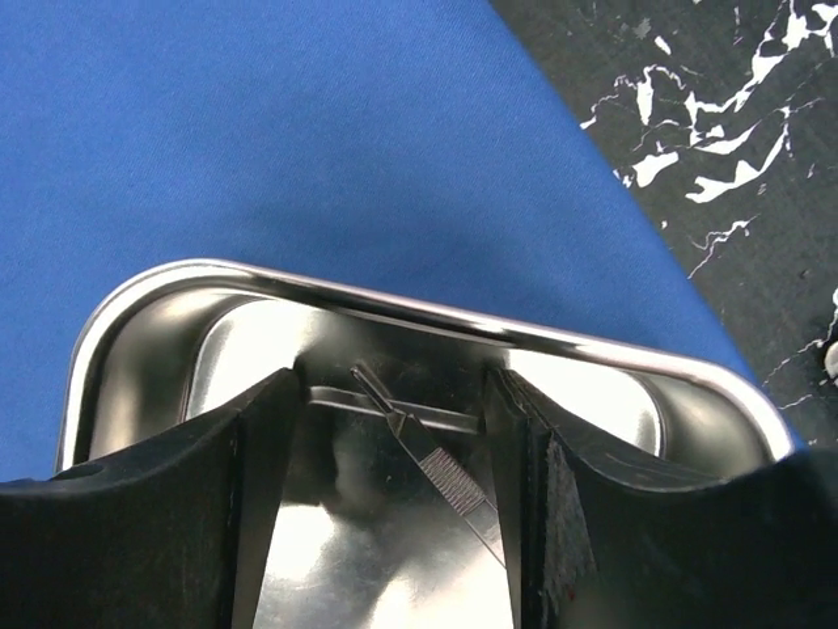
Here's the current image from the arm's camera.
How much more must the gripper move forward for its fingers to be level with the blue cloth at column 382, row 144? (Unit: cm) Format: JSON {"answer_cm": 4.9}
